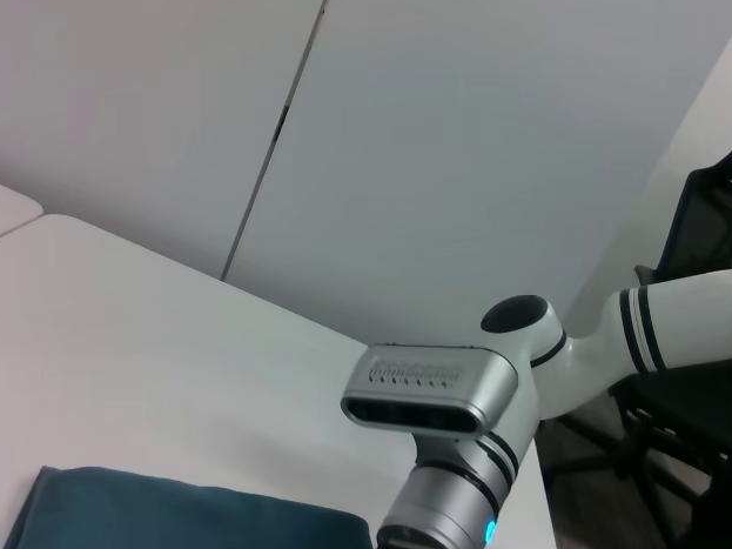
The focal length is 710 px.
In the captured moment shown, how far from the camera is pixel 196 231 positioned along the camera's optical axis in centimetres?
84.4

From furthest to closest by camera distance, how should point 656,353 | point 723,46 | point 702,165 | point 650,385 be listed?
1. point 702,165
2. point 650,385
3. point 723,46
4. point 656,353

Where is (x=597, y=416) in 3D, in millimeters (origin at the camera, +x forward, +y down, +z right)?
(2706, 534, 867)

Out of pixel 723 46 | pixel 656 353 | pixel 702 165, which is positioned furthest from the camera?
pixel 702 165

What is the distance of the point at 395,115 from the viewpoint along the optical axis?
2.545ft

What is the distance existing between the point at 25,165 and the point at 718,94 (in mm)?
2281

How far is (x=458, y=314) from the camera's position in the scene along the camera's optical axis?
85.8 centimetres

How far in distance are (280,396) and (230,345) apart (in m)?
0.08

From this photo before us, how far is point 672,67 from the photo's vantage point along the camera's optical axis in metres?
0.74

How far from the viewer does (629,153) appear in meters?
0.77

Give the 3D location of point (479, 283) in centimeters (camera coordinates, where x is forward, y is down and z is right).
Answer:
(84.2, 1.1, 13.4)

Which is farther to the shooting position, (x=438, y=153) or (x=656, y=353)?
(x=438, y=153)

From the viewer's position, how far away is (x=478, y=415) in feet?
1.21

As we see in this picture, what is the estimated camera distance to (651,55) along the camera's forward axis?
733 mm

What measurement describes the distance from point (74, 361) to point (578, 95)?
1.810 ft

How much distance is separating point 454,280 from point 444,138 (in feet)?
0.55

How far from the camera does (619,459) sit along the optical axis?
7.415 feet

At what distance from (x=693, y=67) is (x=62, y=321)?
2.153ft

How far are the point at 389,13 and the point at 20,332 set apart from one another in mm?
463

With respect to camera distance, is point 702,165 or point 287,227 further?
point 702,165

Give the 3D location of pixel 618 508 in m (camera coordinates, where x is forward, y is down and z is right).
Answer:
(2.256, 0.731, 0.788)

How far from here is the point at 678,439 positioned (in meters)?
2.02

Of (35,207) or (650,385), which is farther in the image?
(650,385)
